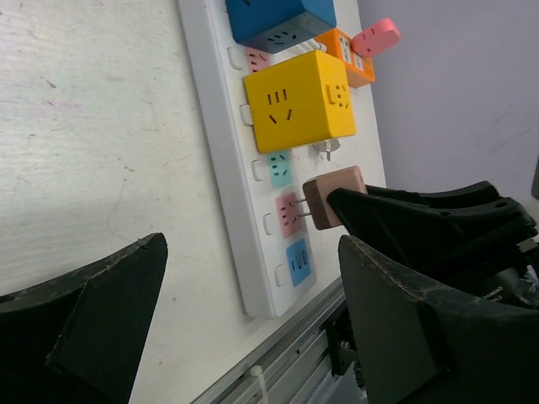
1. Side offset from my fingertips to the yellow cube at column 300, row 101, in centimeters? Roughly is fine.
3cm right
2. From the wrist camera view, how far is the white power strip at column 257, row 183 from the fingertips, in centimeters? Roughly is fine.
10cm
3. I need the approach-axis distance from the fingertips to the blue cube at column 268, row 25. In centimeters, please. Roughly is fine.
15cm
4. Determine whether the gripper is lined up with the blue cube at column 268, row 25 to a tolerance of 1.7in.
yes
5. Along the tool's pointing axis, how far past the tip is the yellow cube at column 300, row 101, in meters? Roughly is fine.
0.12m
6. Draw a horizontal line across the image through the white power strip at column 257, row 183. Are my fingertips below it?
yes
